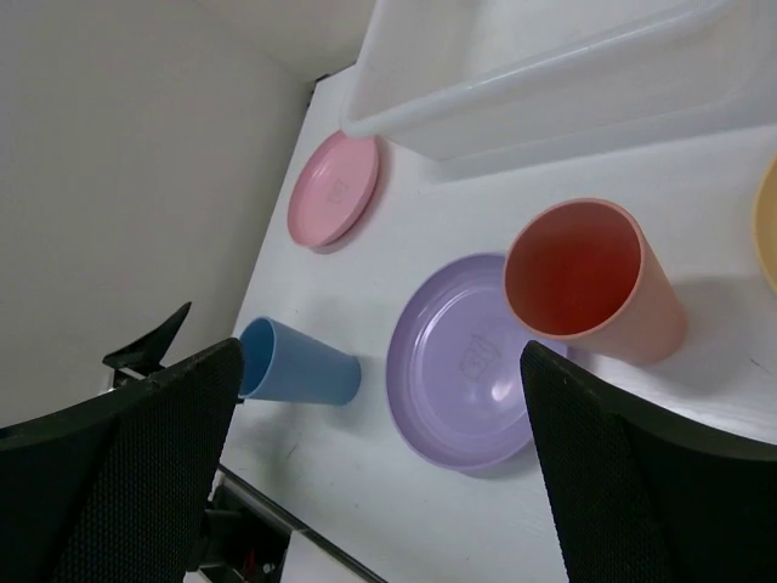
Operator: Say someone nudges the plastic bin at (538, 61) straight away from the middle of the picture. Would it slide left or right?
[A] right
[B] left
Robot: A
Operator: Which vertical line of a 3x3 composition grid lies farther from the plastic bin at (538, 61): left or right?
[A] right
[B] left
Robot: B
